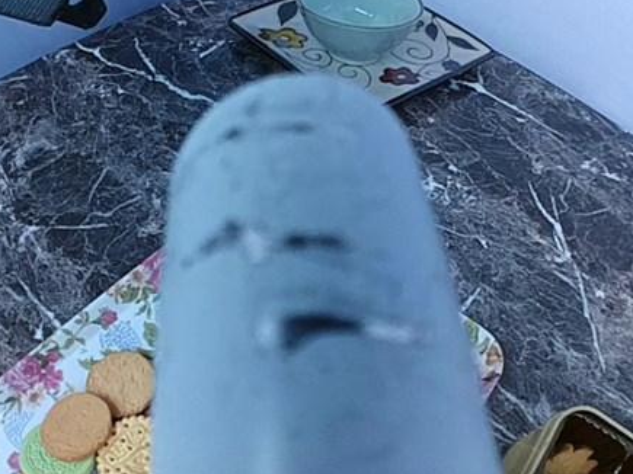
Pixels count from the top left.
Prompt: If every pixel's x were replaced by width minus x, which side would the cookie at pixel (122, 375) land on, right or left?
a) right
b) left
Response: a

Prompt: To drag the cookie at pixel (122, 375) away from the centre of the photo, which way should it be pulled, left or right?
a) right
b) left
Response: b

